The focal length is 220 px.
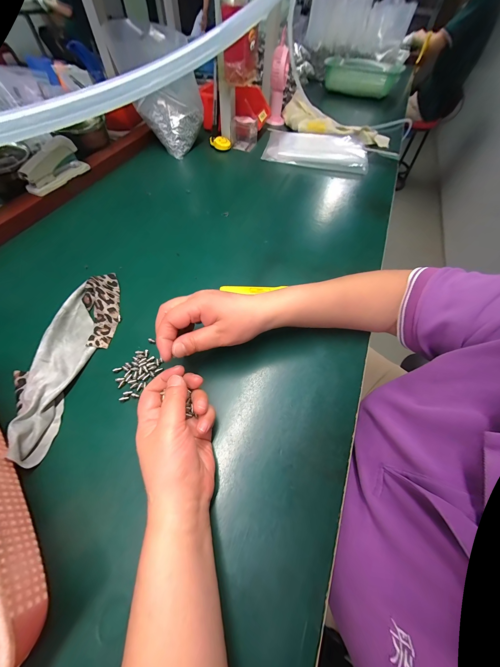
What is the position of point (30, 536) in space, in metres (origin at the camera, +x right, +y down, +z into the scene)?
(-0.178, 0.164, 0.181)

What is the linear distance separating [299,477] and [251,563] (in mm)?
78

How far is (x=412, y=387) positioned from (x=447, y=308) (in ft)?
0.297

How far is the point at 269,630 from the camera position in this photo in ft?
0.569

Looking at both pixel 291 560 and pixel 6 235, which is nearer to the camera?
pixel 291 560

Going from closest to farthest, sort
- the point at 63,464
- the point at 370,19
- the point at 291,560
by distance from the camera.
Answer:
the point at 291,560
the point at 63,464
the point at 370,19

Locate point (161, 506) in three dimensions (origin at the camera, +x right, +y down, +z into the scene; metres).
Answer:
(-0.066, 0.128, 0.166)

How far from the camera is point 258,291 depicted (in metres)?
0.336

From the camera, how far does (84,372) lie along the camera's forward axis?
0.272 metres

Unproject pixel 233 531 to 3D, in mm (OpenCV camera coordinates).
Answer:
(-15, 179, 202)

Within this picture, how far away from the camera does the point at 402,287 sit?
277mm

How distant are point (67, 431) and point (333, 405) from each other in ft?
0.966

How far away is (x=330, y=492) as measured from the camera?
0.218m

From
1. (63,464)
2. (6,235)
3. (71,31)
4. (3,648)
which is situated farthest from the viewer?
(71,31)

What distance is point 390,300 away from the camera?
27.7cm

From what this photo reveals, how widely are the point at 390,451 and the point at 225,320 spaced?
0.211 metres

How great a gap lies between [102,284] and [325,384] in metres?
0.344

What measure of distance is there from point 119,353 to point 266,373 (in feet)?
0.624

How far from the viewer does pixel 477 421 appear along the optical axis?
6.95 inches

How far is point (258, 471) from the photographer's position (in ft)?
0.742

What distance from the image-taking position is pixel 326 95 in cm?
102.7

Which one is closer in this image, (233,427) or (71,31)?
(233,427)

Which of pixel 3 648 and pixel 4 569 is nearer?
pixel 3 648
